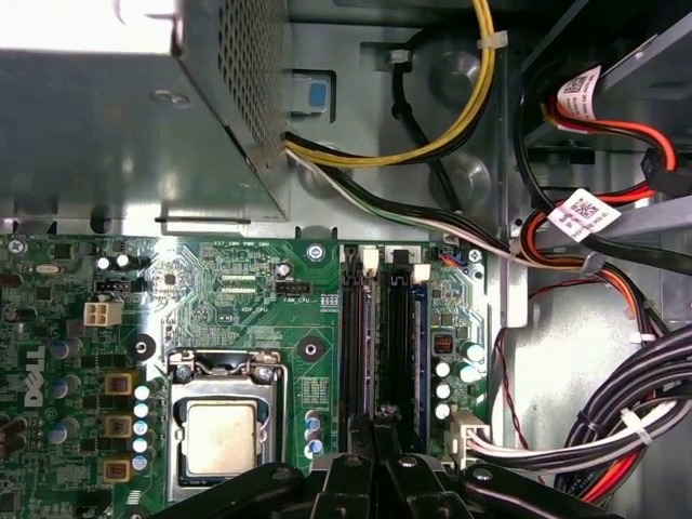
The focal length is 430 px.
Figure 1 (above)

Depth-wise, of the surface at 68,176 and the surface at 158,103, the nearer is the surface at 158,103.
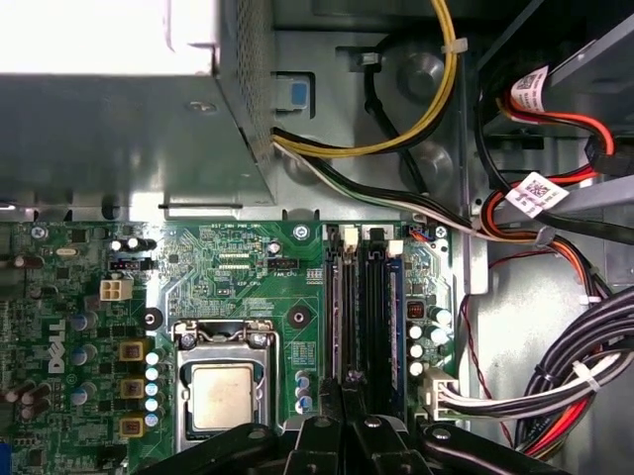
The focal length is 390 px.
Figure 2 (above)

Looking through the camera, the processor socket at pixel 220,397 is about 192 mm away.
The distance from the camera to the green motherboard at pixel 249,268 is 201 mm.
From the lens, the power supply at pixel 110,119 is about 81 mm away.
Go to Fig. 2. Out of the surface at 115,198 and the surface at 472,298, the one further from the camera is the surface at 472,298.
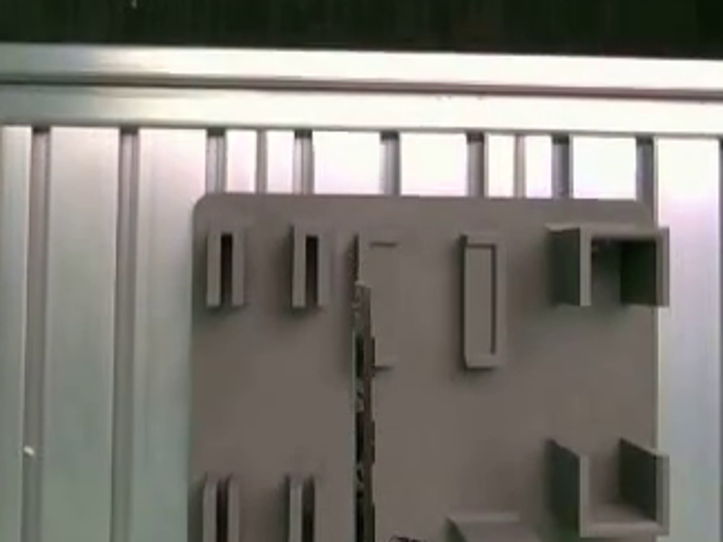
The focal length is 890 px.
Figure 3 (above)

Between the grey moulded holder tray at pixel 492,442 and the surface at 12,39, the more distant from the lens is the surface at 12,39.
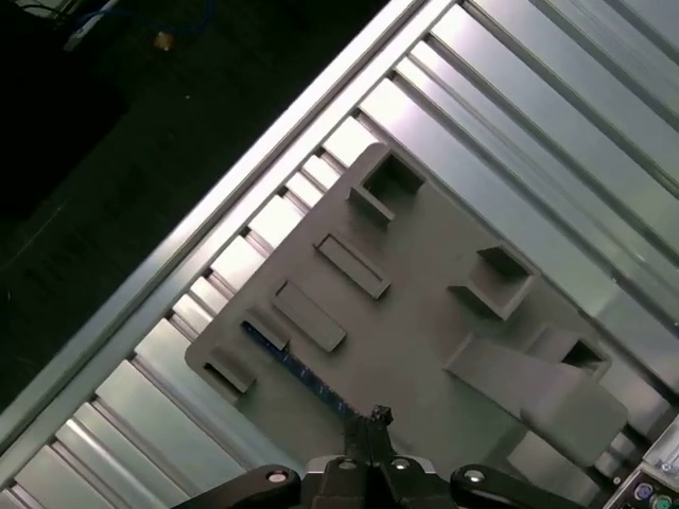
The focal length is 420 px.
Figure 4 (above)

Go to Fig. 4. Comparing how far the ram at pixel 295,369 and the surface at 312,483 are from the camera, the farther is the ram at pixel 295,369.
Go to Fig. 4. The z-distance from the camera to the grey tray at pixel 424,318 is 294 mm.
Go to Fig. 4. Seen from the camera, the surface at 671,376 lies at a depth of 303 mm.
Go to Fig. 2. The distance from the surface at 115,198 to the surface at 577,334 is 210 mm.
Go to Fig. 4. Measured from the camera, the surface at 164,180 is 1114 mm away.
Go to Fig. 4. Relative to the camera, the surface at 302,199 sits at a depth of 304 mm.
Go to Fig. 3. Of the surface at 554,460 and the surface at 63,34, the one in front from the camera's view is the surface at 554,460.
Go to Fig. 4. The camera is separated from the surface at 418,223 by 298 mm.
